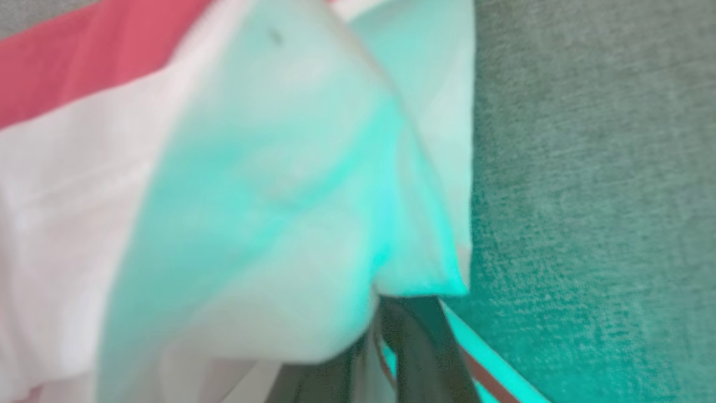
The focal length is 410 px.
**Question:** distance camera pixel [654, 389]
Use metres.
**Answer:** The depth is 0.085 m.

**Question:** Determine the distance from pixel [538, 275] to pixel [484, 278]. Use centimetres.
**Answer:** Straight line: 1.2 cm.

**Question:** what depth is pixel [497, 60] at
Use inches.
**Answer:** Maybe 3.7 in.

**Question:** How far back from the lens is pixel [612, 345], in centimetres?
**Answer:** It's about 8.7 cm away.

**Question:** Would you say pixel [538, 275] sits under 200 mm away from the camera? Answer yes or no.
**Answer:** yes

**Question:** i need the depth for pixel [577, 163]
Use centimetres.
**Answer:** Roughly 8.9 cm.

